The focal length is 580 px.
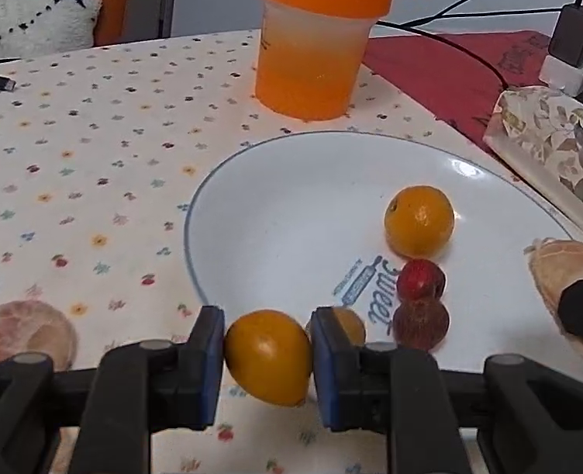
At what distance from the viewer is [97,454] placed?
69 millimetres

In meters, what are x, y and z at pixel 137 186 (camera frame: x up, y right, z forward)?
(0.029, -0.090, 0.330)

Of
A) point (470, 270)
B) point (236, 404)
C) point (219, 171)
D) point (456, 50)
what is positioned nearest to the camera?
point (236, 404)

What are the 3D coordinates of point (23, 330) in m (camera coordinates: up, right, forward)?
(-0.041, -0.110, 0.218)

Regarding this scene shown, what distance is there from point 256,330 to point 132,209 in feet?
0.640

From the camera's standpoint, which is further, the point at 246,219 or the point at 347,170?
the point at 347,170

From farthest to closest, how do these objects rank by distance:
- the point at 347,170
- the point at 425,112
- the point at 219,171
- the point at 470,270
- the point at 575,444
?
the point at 425,112
the point at 347,170
the point at 470,270
the point at 219,171
the point at 575,444

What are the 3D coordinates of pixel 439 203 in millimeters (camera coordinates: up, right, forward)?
(17, 78, 297)

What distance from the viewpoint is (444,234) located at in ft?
0.974

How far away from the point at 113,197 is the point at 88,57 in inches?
8.19

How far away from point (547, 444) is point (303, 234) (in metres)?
0.246

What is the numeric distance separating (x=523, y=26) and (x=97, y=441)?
0.983 meters

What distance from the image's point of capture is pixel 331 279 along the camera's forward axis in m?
0.292

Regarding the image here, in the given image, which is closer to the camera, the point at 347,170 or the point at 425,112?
the point at 347,170

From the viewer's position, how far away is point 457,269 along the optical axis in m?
0.313

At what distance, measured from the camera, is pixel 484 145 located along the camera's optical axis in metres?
0.459

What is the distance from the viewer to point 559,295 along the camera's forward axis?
0.593ft

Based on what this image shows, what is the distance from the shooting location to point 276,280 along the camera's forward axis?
0.284m

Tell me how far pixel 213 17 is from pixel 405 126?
135.7cm

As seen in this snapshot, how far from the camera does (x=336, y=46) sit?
398 millimetres

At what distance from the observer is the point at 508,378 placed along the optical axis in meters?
0.091

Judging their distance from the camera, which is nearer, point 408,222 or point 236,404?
point 236,404

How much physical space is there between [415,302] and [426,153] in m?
0.120
